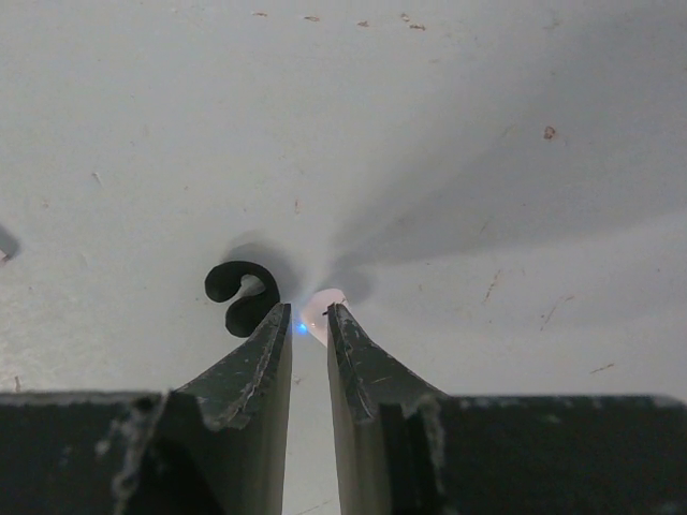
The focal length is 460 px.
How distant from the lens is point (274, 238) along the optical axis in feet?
0.518

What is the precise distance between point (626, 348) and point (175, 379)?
0.183 m

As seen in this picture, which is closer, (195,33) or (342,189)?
(195,33)

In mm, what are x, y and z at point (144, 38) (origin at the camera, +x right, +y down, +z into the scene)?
(-58, -64, 129)

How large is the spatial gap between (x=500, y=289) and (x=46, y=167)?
6.40 inches

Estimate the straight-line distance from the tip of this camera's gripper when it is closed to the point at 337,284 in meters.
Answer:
0.022

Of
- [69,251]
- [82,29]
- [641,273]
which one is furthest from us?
[641,273]

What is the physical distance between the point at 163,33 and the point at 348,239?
0.281ft

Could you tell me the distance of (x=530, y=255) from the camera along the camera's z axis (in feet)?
0.572

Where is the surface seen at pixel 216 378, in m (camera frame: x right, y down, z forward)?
(-0.024, 0.023, 0.084)

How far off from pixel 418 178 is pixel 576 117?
0.055 m

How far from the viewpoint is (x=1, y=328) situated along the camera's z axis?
0.157m

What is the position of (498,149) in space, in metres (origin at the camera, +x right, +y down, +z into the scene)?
(0.051, -0.036, 0.157)

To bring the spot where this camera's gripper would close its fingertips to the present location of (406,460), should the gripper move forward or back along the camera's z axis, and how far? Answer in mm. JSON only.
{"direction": "back", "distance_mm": 106}

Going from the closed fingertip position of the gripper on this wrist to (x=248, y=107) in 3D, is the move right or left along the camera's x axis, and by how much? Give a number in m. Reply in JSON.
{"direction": "left", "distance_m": 0.018}

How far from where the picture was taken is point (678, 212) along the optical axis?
0.577 ft

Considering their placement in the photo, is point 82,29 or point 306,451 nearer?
point 82,29

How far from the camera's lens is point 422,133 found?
15.1cm

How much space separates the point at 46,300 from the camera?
0.509 feet

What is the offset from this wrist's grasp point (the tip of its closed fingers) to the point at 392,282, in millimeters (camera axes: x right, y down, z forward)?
(29, -8, 22)

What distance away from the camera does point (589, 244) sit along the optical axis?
0.176 metres

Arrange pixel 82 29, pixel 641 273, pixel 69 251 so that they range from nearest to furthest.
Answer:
pixel 82 29 < pixel 69 251 < pixel 641 273

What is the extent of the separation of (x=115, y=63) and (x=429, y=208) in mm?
109

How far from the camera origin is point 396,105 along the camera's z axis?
0.147m

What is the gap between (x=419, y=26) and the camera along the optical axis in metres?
0.139
